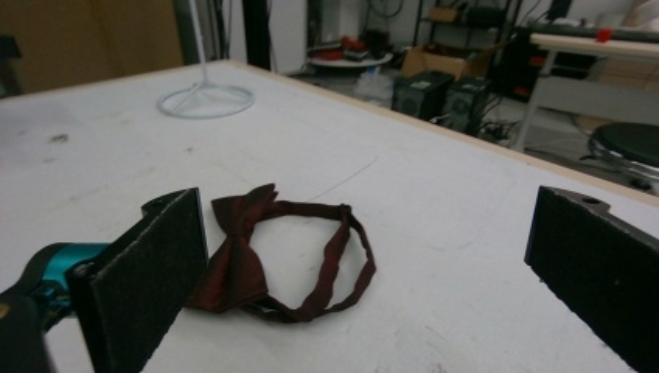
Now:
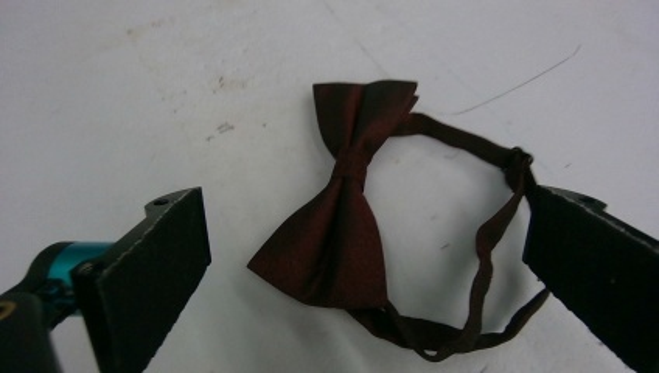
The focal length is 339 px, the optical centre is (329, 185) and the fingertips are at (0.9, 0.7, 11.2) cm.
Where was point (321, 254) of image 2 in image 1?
[224, 282]
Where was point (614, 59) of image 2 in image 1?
[398, 159]
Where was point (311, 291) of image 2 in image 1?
[218, 301]
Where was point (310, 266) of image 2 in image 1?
[216, 287]
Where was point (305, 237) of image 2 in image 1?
[213, 272]
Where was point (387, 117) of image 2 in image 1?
[258, 203]
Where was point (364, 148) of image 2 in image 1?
[245, 220]
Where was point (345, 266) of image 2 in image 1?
[239, 278]
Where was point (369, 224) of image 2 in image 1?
[251, 254]
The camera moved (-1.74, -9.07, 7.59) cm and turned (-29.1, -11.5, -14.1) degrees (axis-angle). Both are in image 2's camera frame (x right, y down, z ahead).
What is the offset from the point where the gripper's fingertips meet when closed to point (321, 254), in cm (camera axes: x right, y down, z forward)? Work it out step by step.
Match in image 1: (224, 282)
Lens distortion: small
With the camera's turn undone = (224, 282) rotated by (29.1, 11.5, 14.1) degrees = (297, 87)
Parallax in y = 87 − 254 = -167 px
Pixels from centre = 87 − 185 = -98 px
Depth = (focal length × move down − pixels from centre × move ahead) ÷ parallax = (339 × (-9.07) − (-98) × 7.59) ÷ (-167) = (-3074.73 − (-743.82)) ÷ (-167) = -2330.91 ÷ (-167) = 14.0 cm
Right of the camera = (x − centre x) × depth ÷ focal length = (321 − 329) × 14.0 ÷ 339 = -0.3 cm
Down from the camera = (y − centre y) × depth ÷ focal length = (254 − 185) × 14.0 ÷ 339 = 2.8 cm
Offset = (right, down, depth) − fingertips = (-0.3, 2.8, 14.0) − (0.9, 0.7, 11.2) = (-1.2, 2.1, 2.8) cm
Between the fingers? no
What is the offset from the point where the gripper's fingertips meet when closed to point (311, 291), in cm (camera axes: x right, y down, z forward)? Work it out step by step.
Match in image 1: (218, 301)
Lens distortion: small
With the camera's turn undone = (218, 301) rotated by (29.1, 11.5, 14.1) degrees = (290, 104)
Parallax in y = 104 − 291 = -187 px
Pixels from centre = 104 − 185 = -81 px
Depth = (focal length × move down − pixels from centre × move ahead) ÷ parallax = (339 × (-9.07) − (-81) × 7.59) ÷ (-187) = (-3074.73 − (-614.79)) ÷ (-187) = -2459.94 ÷ (-187) = 13.2 cm
Right of the camera = (x − centre x) × depth ÷ focal length = (311 − 329) × 13.2 ÷ 339 = -0.7 cm
Down from the camera = (y − centre y) × depth ÷ focal length = (291 − 185) × 13.2 ÷ 339 = 4.1 cm
Offset = (right, down, depth) − fingertips = (-0.7, 4.1, 13.2) − (0.9, 0.7, 11.2) = (-1.6, 3.4, 2.0) cm
Between the fingers? no
